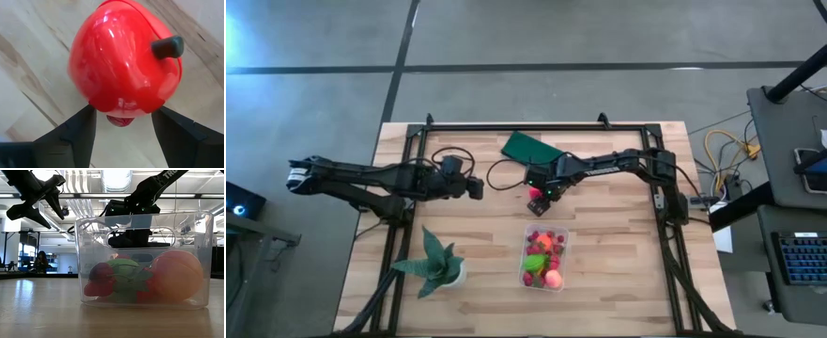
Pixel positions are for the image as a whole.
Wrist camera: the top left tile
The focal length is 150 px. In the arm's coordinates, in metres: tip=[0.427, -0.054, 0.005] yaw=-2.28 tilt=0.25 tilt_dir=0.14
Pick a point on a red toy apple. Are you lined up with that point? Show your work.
Red toy apple: pixel (125, 60)
Going straight down, the gripper lands at: (128, 109)
Gap right in the image ≈ 0.003 m
Gap up in the image ≈ 0.037 m
Image right, in the arm's axes = (cos(yaw), sin(yaw)) = (cos(-2.28), sin(-2.28)) = (-0.651, -0.759)
Image up, in the arm's axes = (-sin(yaw), cos(yaw)) = (0.759, -0.651)
Move = gap right * image right + gap up * image up = 0.003 * (-0.651, -0.759) + 0.037 * (0.759, -0.651) = (0.026, -0.026) m
Target = tip + move = (0.427, -0.054) + (0.026, -0.026) = (0.453, -0.080) m
Distance to move = sqrt(0.026^2 + (-0.026)^2) = 0.037 m
Lined up (within 0.02 m)? 0.037 >= 0.02, so no
